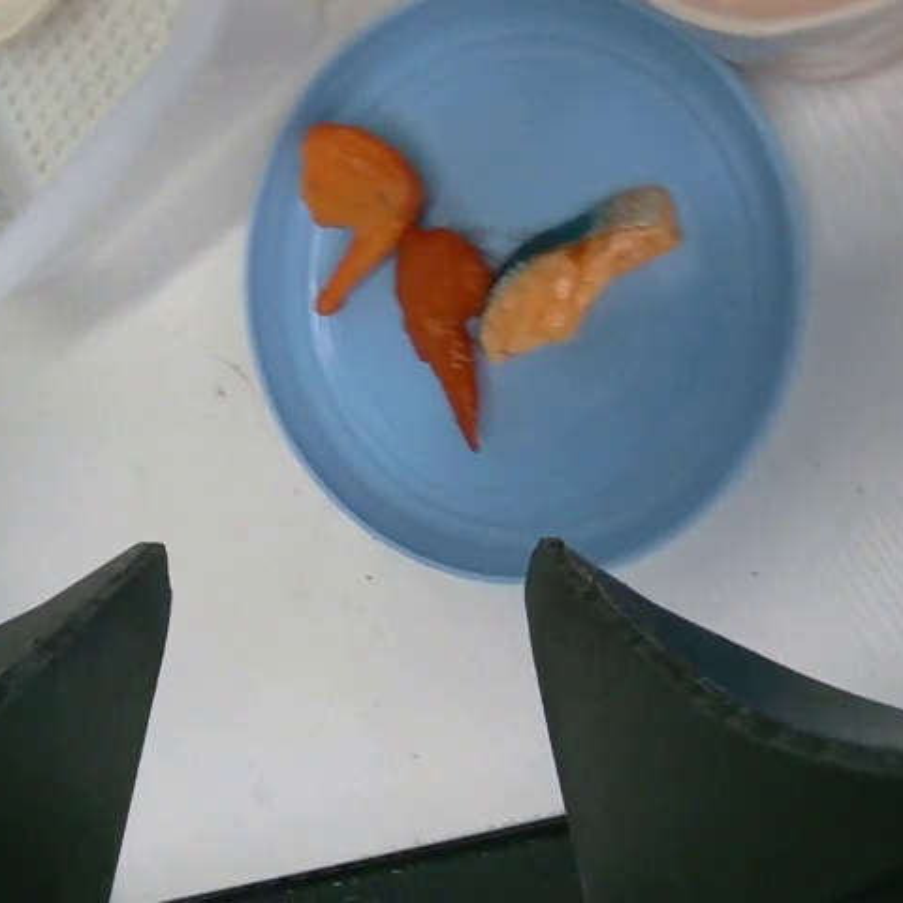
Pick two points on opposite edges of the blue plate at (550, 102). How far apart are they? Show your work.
Real span ≈ 19.6 cm
Edge pixels: (249, 289), (804, 289)
Apparent span = 804 − 249 = 555 px
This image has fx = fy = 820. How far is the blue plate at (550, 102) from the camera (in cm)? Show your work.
Depth = focal length × real span / apparent span = 820 × 19.6 / 555 = 29.0 cm
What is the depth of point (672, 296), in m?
0.260
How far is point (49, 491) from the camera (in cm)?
48.0
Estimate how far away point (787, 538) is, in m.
0.261
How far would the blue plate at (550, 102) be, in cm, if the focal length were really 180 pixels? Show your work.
Depth = focal length × real span / apparent span = 180 × 19.6 / 555 = 6.4 cm
